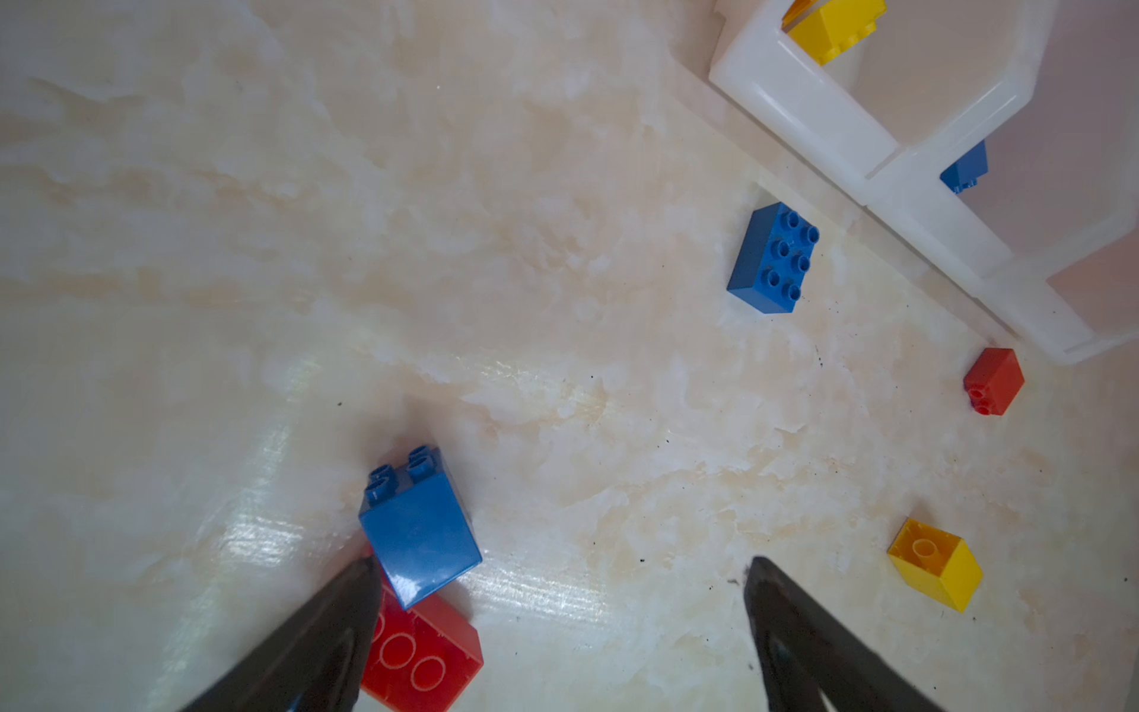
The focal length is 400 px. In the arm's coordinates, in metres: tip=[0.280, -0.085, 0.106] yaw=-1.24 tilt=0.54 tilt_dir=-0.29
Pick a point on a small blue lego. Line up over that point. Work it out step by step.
Small blue lego: at (413, 517)
Going straight down, the gripper lands at: (487, 458)
Offset right in the picture ≈ -0.032 m
Offset up in the picture ≈ -0.008 m
Picture right, in the arm's axes = (cos(yaw), sin(yaw)) = (cos(-1.24), sin(-1.24)) = (0.325, -0.946)
Picture up, in the arm's axes = (-sin(yaw), cos(yaw)) = (0.946, 0.325)
Move = offset right × picture right + offset up × picture up = -0.032 × (0.325, -0.946) + (-0.008) × (0.946, 0.325) = (-0.018, 0.028) m
Goal = tip + move = (0.280, -0.085) + (-0.018, 0.028) = (0.262, -0.057) m
Length of the move = √((-0.018)² + 0.028²) = 0.033 m
Lined up already (within 0.02 m)? 0.033 ≥ 0.02, so no
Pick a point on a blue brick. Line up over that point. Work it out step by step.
Blue brick: at (967, 176)
Going straight down, the gripper lands at: (487, 458)
Offset right in the picture ≈ 0.287 m
Offset up in the picture ≈ 0.145 m
Picture right, in the arm's axes = (cos(yaw), sin(yaw)) = (cos(-1.24), sin(-1.24)) = (0.325, -0.946)
Picture up, in the arm's axes = (-sin(yaw), cos(yaw)) = (0.946, 0.325)
Move = offset right × picture right + offset up × picture up = 0.287 × (0.325, -0.946) + 0.145 × (0.946, 0.325) = (0.230, -0.224) m
Goal = tip + move = (0.280, -0.085) + (0.230, -0.224) = (0.510, -0.309) m
Length of the move = √(0.230² + (-0.224)²) = 0.321 m
Lined up already (within 0.02 m)? 0.321 ≥ 0.02, so no
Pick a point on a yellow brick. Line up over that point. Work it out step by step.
Yellow brick: at (935, 562)
Going straight down, the gripper lands at: (487, 458)
Offset right in the picture ≈ 0.294 m
Offset up in the picture ≈ -0.088 m
Picture right, in the arm's axes = (cos(yaw), sin(yaw)) = (cos(-1.24), sin(-1.24)) = (0.325, -0.946)
Picture up, in the arm's axes = (-sin(yaw), cos(yaw)) = (0.946, 0.325)
Move = offset right × picture right + offset up × picture up = 0.294 × (0.325, -0.946) + (-0.088) × (0.946, 0.325) = (0.012, -0.307) m
Goal = tip + move = (0.280, -0.085) + (0.012, -0.307) = (0.292, -0.392) m
Length of the move = √(0.012² + (-0.307)²) = 0.307 m
Lined up already (within 0.02 m)? 0.307 ≥ 0.02, so no
